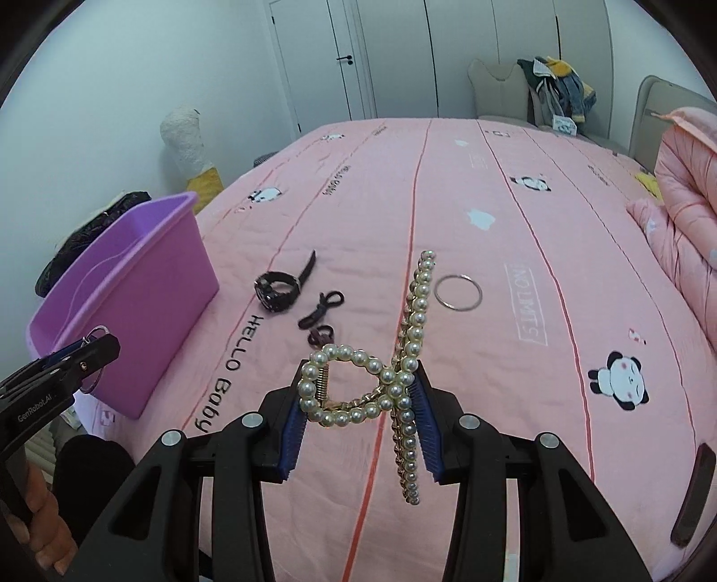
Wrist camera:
Prompt: Guess how far pixel (440, 491) is from the lens.
Response: 21.4 cm

Prompt: For this image, determine the depth of pixel (555, 109).
Response: 109.6 cm

Prompt: Could you estimate how far pixel (274, 459) is from the camera?
Response: 6.4 cm

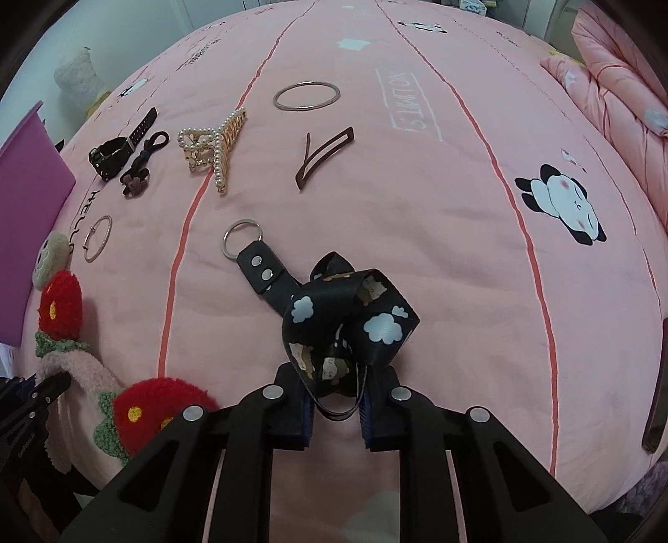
Prompt: Guess how far pixel (286, 164) is from the lens.
Response: 18.0 cm

Prompt: For this image, determine the depth of pixel (194, 298).
Response: 14.6 cm

Prompt: Could you estimate how far pixel (479, 226) is from the camera?
Response: 15.1 cm

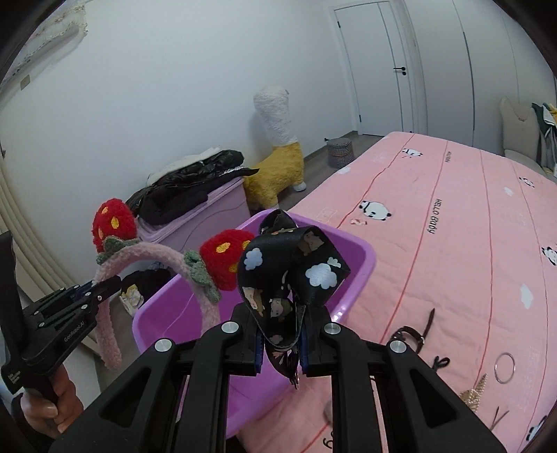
Prompt: Guess how far pixel (283, 248) is from the lens.
Response: 8.9 cm

Prompt: For this image, determine the depth of pixel (222, 221).
Response: 122.7 cm

Prompt: Could you estimate how far pixel (458, 290) is from the camera?
Response: 36.7 cm

